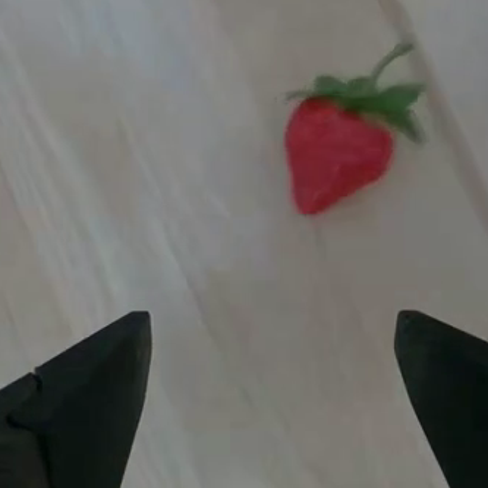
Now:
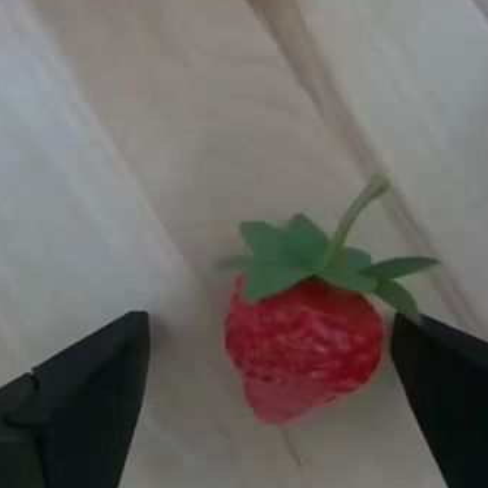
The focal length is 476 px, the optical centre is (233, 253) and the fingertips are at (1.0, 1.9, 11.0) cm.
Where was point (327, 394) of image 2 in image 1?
[344, 188]
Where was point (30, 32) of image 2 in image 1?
out of view
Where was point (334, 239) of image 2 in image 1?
[369, 79]
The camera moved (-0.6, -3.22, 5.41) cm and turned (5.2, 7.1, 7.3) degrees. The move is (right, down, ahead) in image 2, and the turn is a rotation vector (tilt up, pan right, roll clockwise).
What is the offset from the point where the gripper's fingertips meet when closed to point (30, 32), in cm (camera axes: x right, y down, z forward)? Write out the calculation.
In image 1: out of view, so can't triangulate
Depth ≈ 11.6 cm
Right of the camera = (x − centre x) × depth ÷ focal length = (30 − 233) × 11.6 ÷ 476 = -4.9 cm
Down from the camera = (y − centre y) × depth ÷ focal length = (32 − 253) × 11.6 ÷ 476 = -5.4 cm
Offset = (right, down, depth) − fingertips = (-4.9, -5.4, 11.6) − (1.0, 1.9, 11.0) = (-5.9, -7.3, 0.6) cm
Would the fingertips close on that exact spot? no
